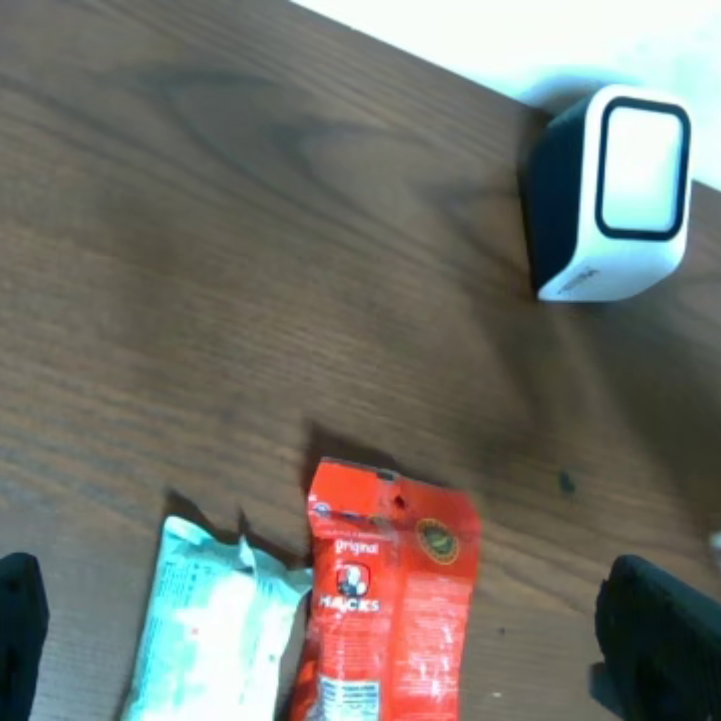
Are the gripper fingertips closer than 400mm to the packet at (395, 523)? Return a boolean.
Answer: true
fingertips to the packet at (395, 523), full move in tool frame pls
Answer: right 42mm / down 163mm / forward 209mm
